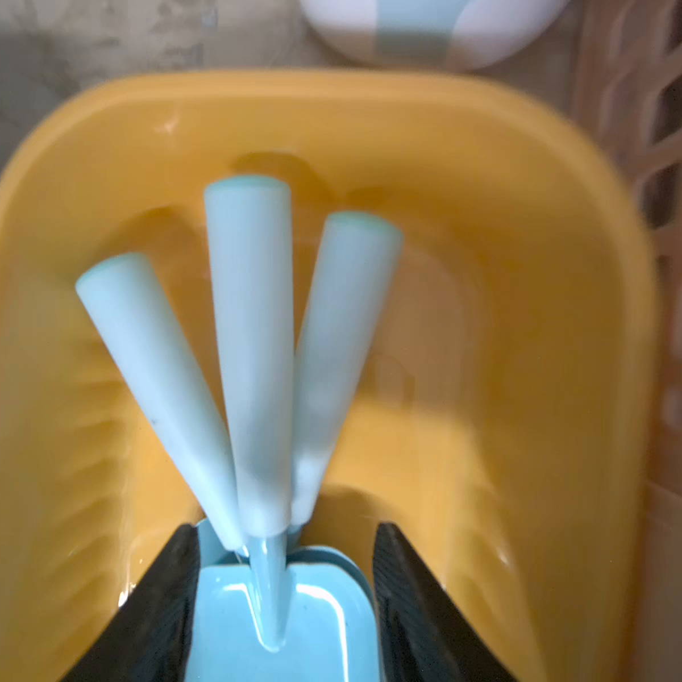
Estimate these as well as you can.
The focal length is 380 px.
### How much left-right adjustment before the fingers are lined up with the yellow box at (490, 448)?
It comes to 6.9 cm to the right.

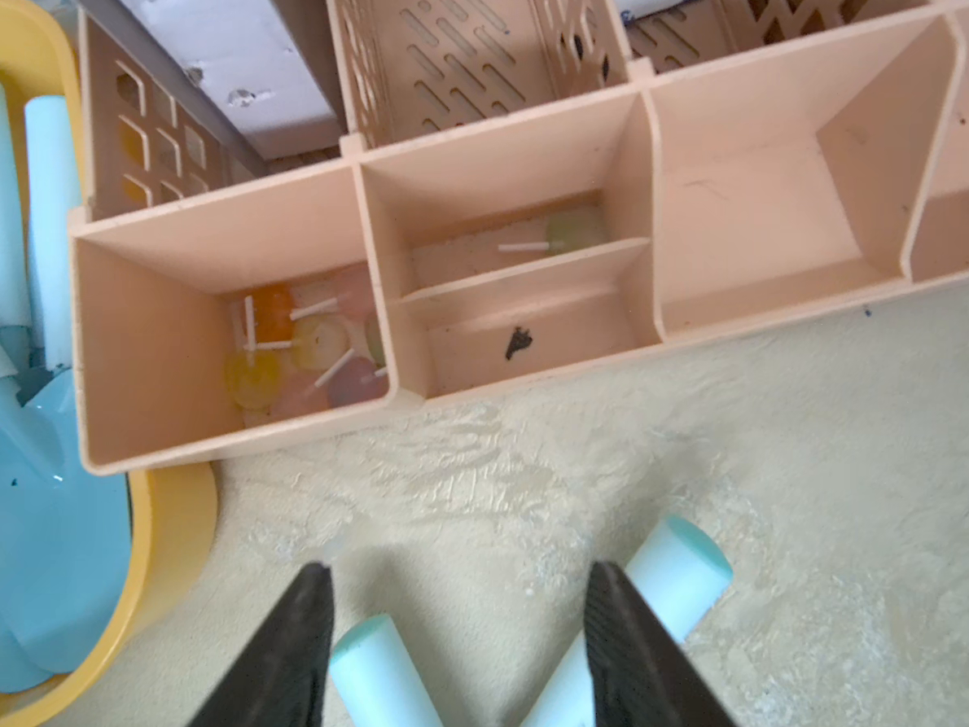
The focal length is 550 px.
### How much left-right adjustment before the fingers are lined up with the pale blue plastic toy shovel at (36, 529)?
It comes to 15.3 cm to the left.

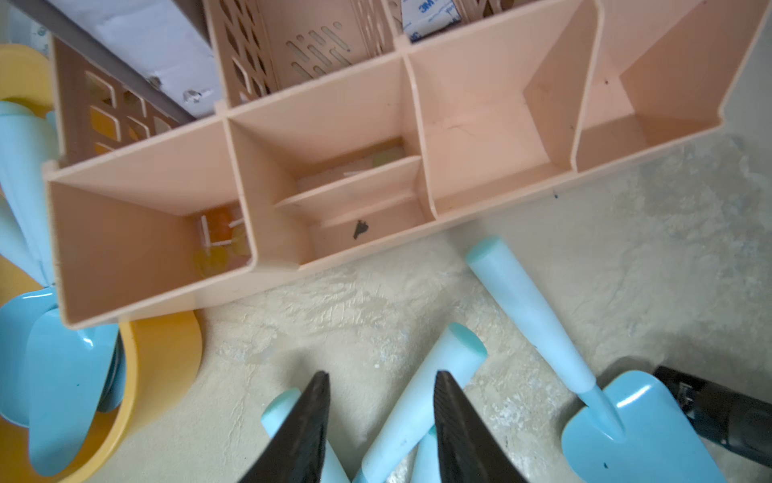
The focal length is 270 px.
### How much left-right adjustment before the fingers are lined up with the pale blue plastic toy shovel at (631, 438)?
It comes to 15.8 cm to the right.

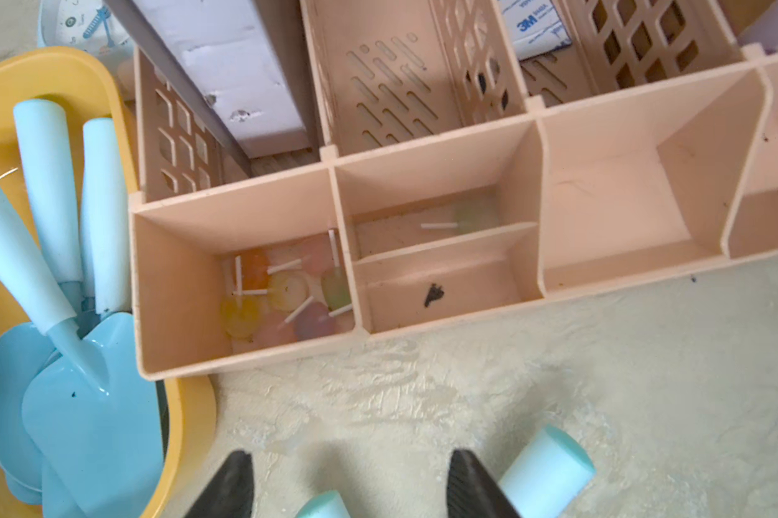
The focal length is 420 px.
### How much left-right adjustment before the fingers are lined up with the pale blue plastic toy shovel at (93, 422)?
It comes to 13.3 cm to the left.

